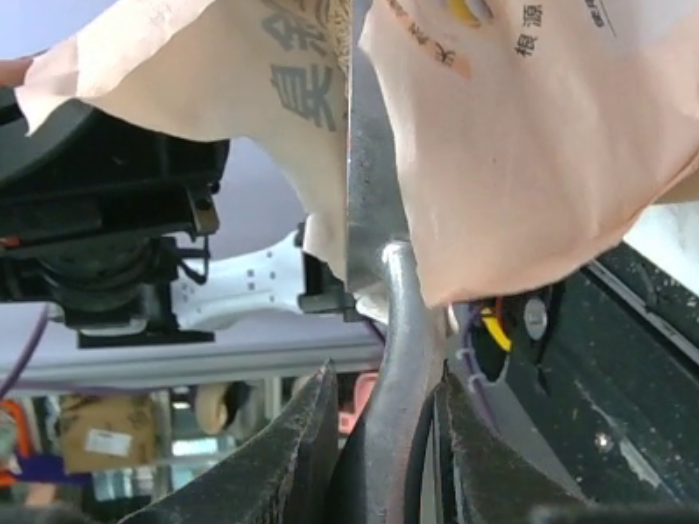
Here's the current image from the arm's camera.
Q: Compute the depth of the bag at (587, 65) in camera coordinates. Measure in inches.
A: I'd say 5.5 inches.
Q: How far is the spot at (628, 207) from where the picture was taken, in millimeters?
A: It's about 136 millimeters away.
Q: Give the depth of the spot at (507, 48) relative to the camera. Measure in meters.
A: Estimated at 0.137 meters.
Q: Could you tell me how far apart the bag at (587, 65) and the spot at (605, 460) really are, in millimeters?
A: Straight line: 309 millimeters.
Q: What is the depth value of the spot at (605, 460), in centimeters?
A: That's 38.5 centimeters.
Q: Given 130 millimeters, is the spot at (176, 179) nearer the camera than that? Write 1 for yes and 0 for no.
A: 0
